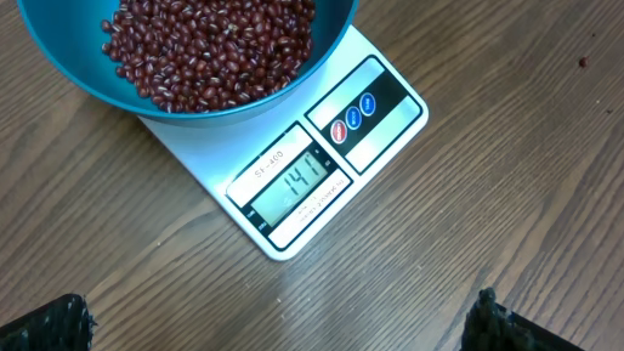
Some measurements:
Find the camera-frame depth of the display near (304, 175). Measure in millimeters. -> 260
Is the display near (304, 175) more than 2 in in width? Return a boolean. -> False
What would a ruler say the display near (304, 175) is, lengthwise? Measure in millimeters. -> 52
